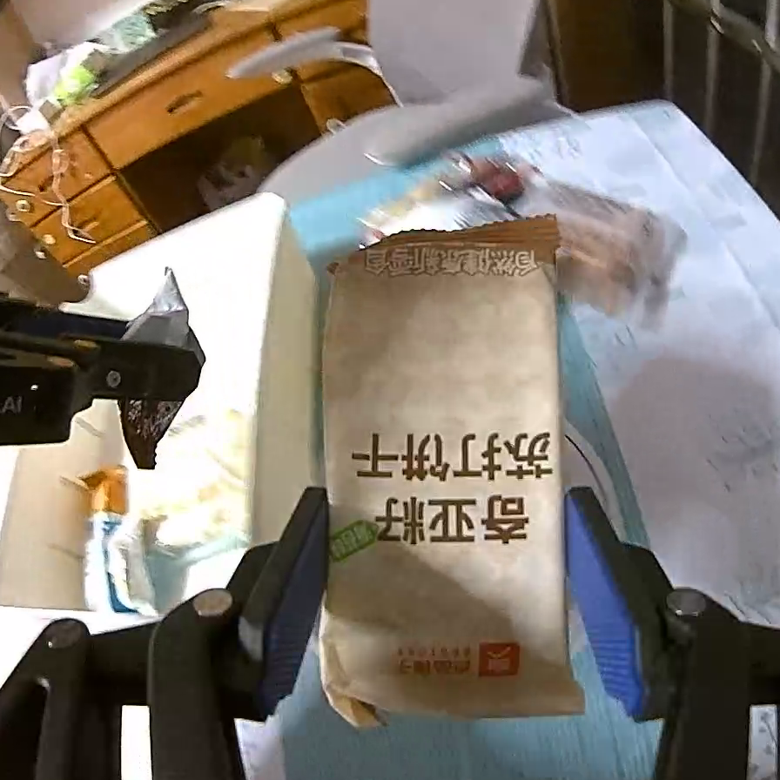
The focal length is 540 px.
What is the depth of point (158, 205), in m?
1.197
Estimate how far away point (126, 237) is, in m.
1.162
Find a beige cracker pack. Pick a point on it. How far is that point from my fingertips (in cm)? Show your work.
Where the fingertips would meet: at (453, 507), depth ≈ 12.9 cm
Beige cracker pack: at (443, 399), depth ≈ 12.3 cm
Ahead = object depth - fingertip depth = 12.3 - 12.9 = -0.6 cm
Right of the fingertips ≈ -0.2 cm
Down from the fingertips ≈ -2.8 cm
Straight-line distance = √(ahead² + right² + down²) = √((-0.6)² + (-0.2)² + (-2.8)²) = 2.9 cm
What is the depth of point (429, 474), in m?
0.118
